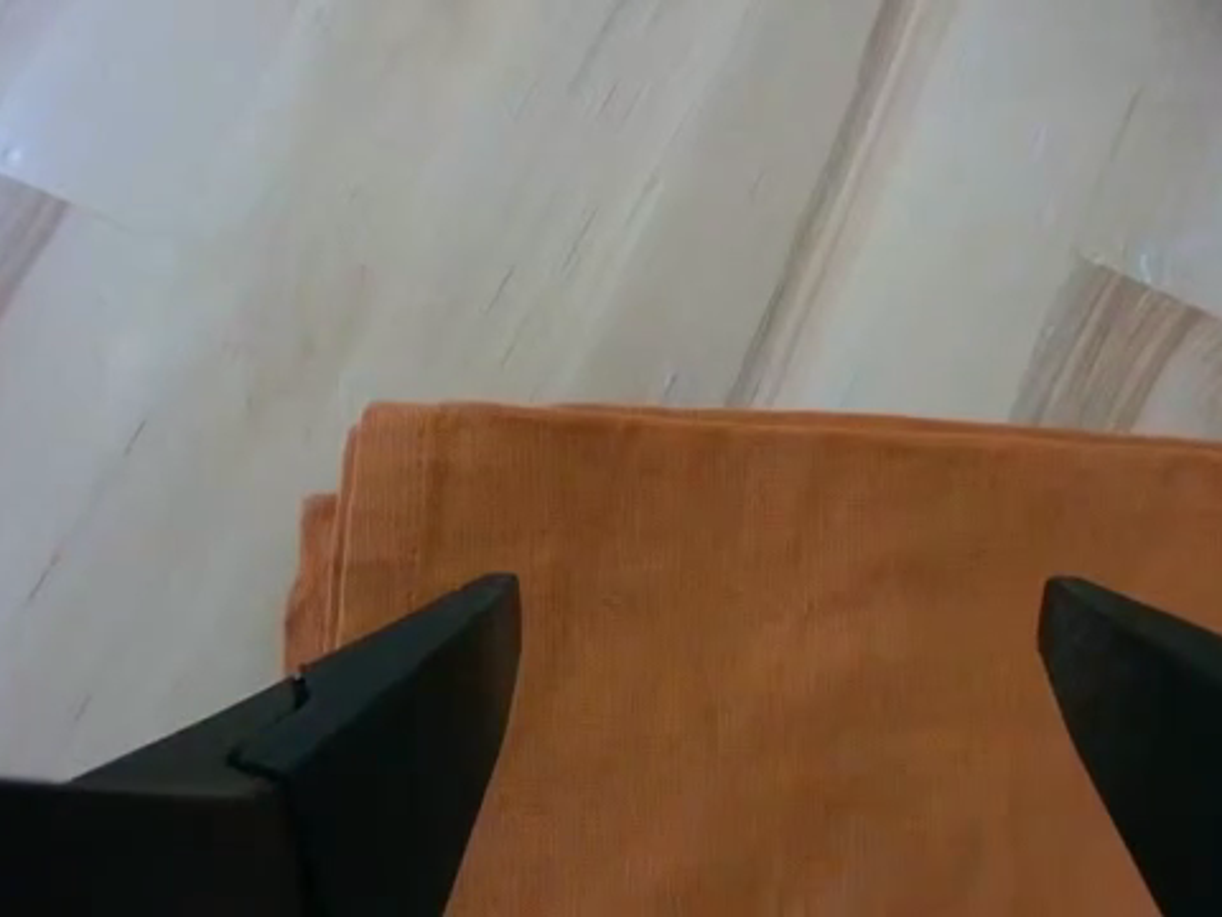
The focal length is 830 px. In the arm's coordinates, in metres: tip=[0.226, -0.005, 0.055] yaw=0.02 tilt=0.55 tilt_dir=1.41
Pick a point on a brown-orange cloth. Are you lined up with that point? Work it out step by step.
Brown-orange cloth: at (790, 747)
Spot straight below the gripper: (736, 616)
Error right in the image ≈ 0.010 m
Error up in the image ≈ -0.025 m
Image right, in the arm's axes = (cos(yaw), sin(yaw)) = (cos(0.02), sin(0.02)) = (1.000, 0.020)
Image up, in the arm's axes = (-sin(yaw), cos(yaw)) = (-0.020, 1.000)
Move = error right × image right + error up × image up = 0.010 × (1.000, 0.020) + (-0.025) × (-0.020, 1.000) = (0.011, -0.025) m
Target = tip + move = (0.226, -0.005) + (0.011, -0.025) = (0.237, -0.030) m
Length of the move = √(0.011² + (-0.025)²) = 0.027 m
Lined up (within 0.02 m)? 0.027 ≥ 0.02, so no
